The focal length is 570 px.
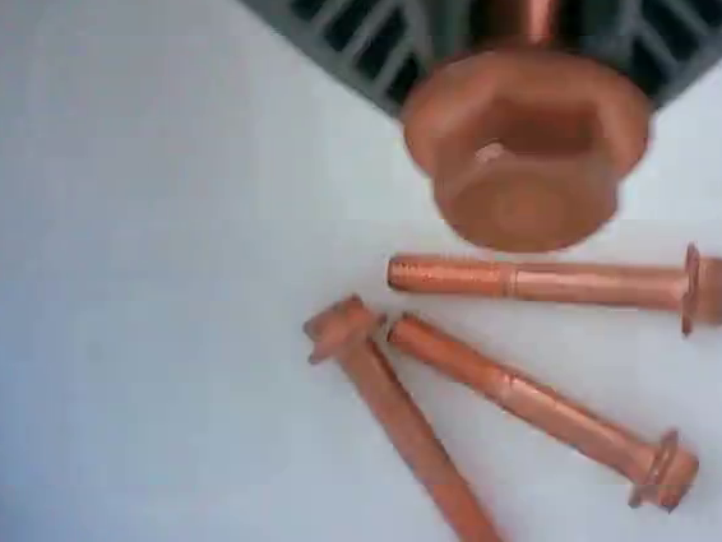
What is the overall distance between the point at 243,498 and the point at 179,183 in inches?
5.87

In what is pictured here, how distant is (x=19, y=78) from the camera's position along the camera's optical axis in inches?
11.37

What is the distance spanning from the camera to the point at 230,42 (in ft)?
0.931

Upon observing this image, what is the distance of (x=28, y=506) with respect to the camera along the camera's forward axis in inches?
10.46

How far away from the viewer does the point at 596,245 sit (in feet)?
0.877

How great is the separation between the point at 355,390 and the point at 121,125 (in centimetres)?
17.1

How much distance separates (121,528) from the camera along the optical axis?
0.263 m

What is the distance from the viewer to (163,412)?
0.268 metres

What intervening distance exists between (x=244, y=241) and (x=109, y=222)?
0.065 meters

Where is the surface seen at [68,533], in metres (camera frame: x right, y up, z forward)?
(-0.131, -0.118, 0.264)

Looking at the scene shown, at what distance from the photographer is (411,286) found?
0.261m

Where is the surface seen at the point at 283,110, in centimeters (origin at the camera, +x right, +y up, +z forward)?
(-3.7, 7.8, 27.9)

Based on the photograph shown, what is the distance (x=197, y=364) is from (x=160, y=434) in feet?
0.115

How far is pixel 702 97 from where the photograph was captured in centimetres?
26.9

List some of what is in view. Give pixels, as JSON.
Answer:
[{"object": "copper bolt", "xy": [526, 147]}]
